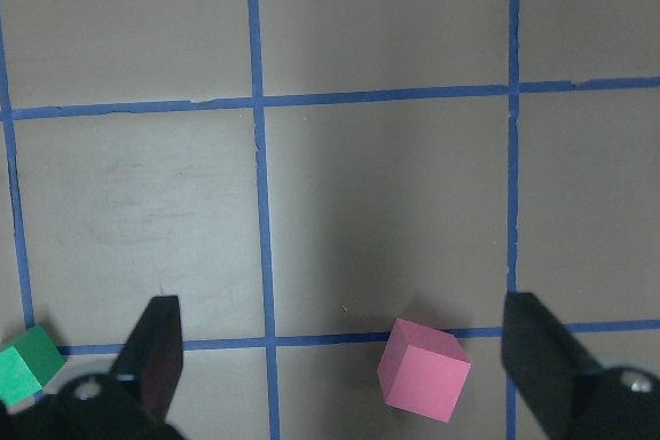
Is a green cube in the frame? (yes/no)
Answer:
Yes
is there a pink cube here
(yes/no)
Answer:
Yes
